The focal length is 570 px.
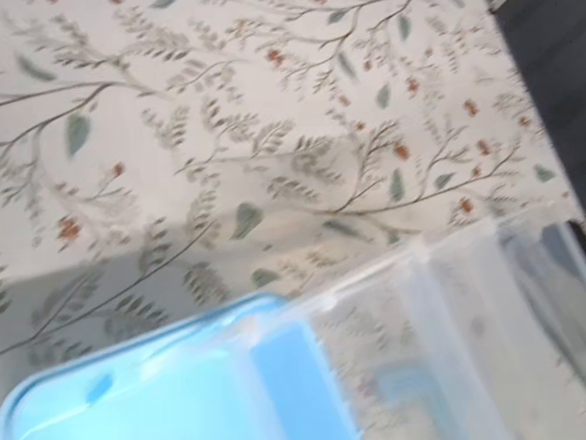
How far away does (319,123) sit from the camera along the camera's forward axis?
0.468 meters

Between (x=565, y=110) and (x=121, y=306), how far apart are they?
0.574 meters

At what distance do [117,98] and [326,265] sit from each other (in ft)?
0.577

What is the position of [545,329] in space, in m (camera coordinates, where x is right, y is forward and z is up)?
(0.216, 0.506, -0.091)

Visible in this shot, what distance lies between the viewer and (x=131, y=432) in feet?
0.948

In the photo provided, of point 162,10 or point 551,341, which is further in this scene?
point 551,341

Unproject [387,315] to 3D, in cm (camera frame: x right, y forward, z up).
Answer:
(6.7, 42.1, -6.8)

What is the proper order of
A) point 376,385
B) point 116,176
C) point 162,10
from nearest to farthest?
point 116,176, point 376,385, point 162,10

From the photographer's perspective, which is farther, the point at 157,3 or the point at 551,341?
the point at 551,341

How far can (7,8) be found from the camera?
0.366 m

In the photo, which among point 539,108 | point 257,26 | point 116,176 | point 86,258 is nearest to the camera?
point 86,258

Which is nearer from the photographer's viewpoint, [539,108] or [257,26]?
[257,26]

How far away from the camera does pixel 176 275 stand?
13.70 inches

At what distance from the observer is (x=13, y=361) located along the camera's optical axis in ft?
0.913

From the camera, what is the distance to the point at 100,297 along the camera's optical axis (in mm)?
317

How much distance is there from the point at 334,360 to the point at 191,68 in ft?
0.712

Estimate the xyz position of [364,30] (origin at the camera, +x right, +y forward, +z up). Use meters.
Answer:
(0.060, 0.546, 0.152)

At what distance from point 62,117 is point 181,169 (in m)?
0.079

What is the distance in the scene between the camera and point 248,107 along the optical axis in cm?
43.6

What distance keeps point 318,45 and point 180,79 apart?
0.141 m

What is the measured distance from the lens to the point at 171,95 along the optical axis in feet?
1.326

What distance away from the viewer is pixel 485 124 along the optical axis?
22.99 inches
